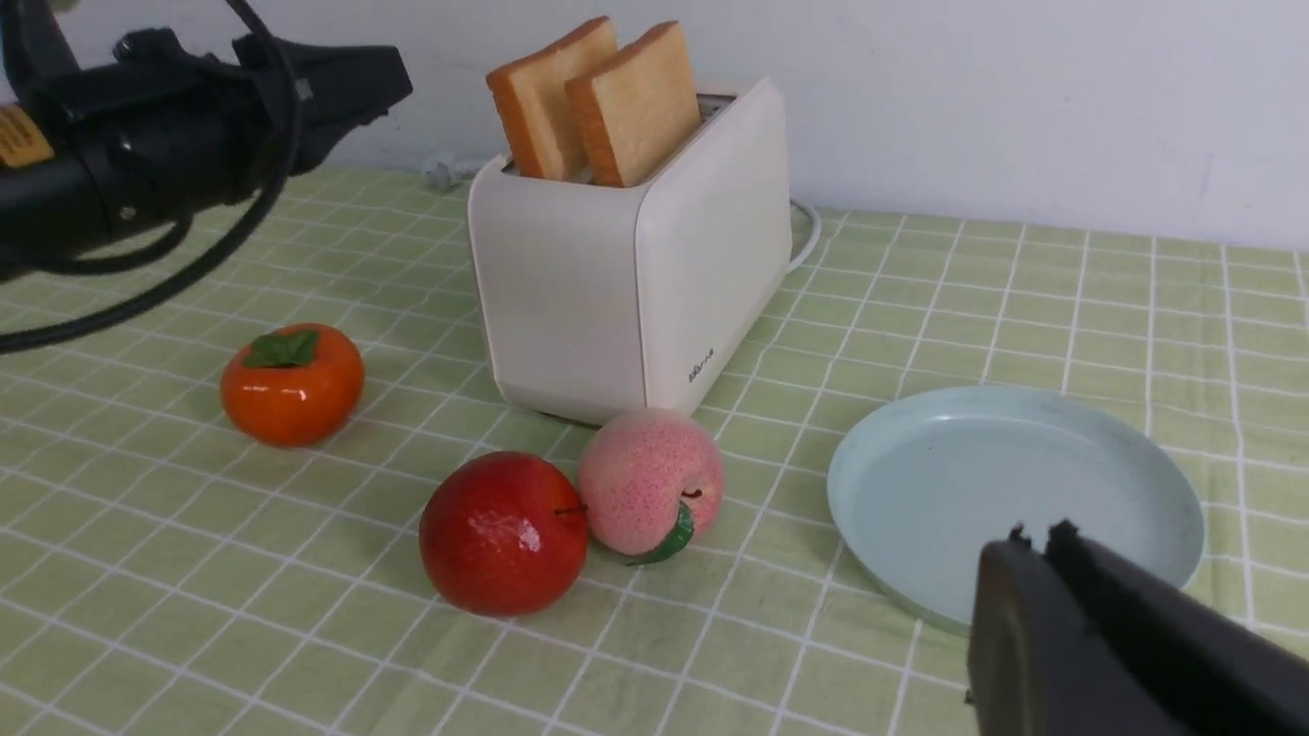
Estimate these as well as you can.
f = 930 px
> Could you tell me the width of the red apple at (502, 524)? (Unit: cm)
8.2cm
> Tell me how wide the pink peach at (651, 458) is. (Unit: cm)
7.5cm
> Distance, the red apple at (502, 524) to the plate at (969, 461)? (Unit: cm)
27.2cm
